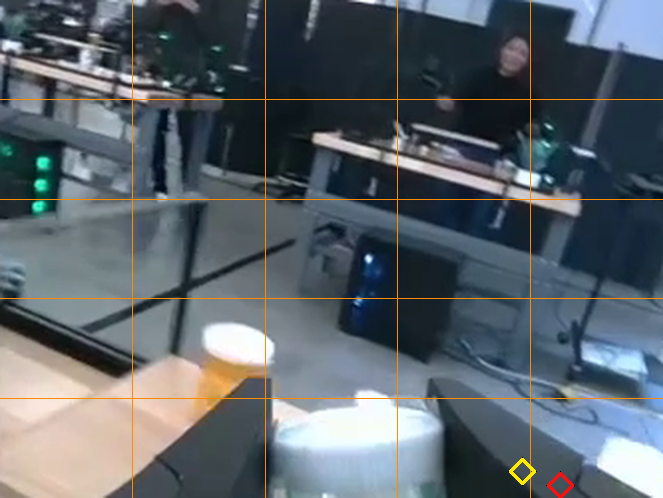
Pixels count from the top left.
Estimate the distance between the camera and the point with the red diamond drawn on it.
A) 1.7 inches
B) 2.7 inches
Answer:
B
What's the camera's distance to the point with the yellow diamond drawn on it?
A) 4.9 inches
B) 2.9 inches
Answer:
B
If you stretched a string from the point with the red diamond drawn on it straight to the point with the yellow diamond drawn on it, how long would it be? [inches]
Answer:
0.2 inches
